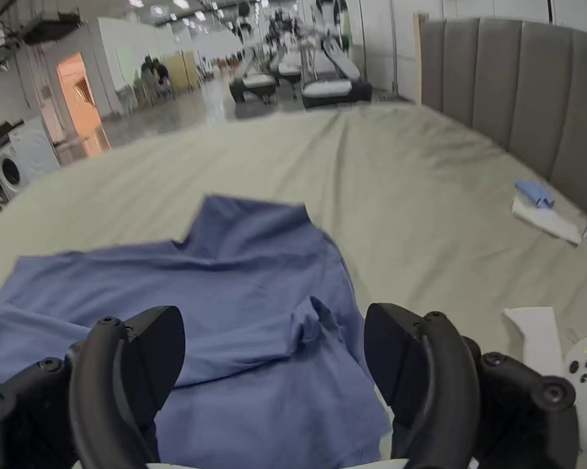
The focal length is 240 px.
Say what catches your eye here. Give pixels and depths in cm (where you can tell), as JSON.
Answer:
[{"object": "padded grey headboard", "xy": [549, 124]}, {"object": "white controller", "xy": [584, 362]}, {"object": "shirt", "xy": [215, 297], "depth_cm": 26.1}]

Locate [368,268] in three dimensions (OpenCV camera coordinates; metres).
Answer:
(0.088, 0.041, 0.277)

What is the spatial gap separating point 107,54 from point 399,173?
7839 mm

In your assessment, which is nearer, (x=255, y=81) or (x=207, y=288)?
(x=207, y=288)

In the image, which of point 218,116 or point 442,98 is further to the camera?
point 218,116

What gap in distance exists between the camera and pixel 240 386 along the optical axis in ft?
0.614

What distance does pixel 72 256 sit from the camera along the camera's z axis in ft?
1.019

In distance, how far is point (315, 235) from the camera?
0.315 meters

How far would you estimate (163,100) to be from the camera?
539.8 centimetres

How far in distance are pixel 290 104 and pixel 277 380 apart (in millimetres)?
3370

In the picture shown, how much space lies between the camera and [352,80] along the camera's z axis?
205.5 centimetres

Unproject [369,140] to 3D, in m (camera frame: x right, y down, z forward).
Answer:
(0.194, -0.228, 0.559)

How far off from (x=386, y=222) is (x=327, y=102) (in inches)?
85.23

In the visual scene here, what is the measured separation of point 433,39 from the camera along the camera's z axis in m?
0.581

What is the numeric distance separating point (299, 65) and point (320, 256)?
5162 millimetres

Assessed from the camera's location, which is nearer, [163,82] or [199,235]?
[199,235]

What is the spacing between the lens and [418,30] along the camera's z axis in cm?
63.2

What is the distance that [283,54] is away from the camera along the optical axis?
12.856 ft
